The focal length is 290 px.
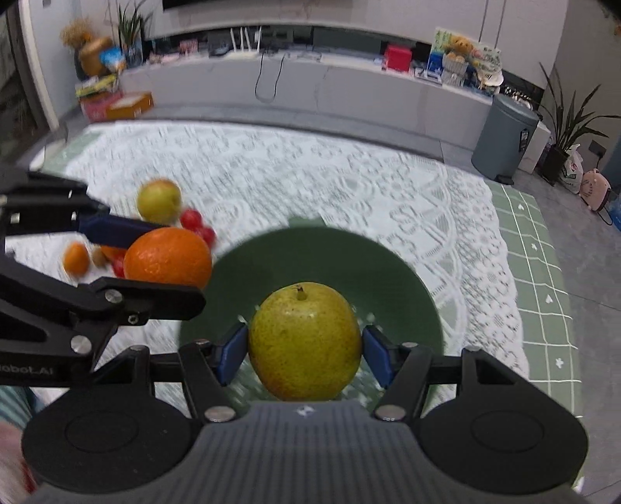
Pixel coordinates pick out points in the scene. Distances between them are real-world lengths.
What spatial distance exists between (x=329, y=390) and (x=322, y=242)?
159 mm

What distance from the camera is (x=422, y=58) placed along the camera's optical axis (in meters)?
1.28

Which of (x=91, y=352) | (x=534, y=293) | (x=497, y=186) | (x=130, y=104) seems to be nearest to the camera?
(x=91, y=352)

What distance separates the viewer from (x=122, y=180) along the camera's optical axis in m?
0.44

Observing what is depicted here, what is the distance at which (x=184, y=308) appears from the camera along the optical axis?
0.12m

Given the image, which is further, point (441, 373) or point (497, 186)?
point (497, 186)

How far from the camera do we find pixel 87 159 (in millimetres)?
501

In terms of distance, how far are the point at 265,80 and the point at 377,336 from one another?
65.06 inches

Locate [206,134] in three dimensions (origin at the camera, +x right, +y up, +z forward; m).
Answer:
(-0.203, 0.257, 0.528)

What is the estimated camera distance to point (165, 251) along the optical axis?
12.5 centimetres

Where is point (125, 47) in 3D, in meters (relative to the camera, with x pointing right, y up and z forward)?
(-1.338, 1.589, 1.393)

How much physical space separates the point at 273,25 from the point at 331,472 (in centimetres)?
193.1

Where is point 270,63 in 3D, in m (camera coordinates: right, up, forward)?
(-0.191, 1.064, 1.294)

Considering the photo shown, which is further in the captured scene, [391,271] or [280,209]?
[280,209]

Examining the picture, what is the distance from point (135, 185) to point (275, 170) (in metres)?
0.25

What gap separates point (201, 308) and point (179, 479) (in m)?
0.10

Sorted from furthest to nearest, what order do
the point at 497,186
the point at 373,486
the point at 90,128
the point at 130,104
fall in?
the point at 130,104 → the point at 90,128 → the point at 497,186 → the point at 373,486

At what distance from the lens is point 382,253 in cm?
24.8

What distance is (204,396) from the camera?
0.06 m

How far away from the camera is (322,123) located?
1418mm

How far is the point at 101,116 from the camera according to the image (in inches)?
61.43

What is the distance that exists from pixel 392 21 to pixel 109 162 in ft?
5.09

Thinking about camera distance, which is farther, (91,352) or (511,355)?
(511,355)
